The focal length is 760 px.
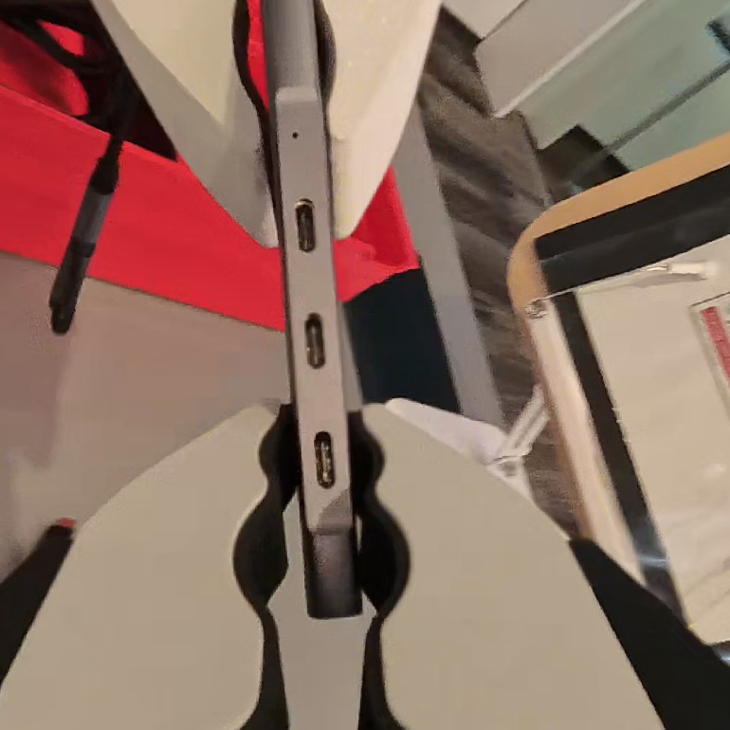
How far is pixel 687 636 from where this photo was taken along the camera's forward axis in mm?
80

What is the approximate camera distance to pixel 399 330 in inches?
23.76

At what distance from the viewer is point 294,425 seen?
125 mm

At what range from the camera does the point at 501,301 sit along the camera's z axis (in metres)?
2.617

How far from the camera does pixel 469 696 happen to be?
7.2 centimetres
